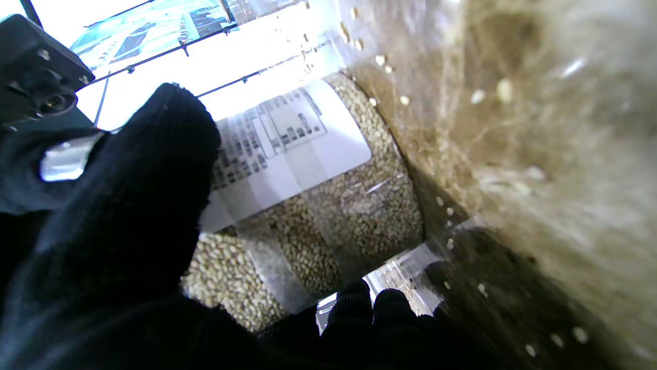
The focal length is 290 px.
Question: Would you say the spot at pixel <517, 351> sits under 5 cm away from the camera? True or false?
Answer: False.

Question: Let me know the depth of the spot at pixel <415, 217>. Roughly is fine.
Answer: 10 cm.

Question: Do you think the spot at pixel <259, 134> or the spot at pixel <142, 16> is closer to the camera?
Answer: The spot at pixel <259, 134>.

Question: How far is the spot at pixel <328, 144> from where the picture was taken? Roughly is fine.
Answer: 9 cm.

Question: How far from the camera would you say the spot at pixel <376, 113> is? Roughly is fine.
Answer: 9 cm.

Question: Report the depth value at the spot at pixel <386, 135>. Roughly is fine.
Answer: 9 cm.

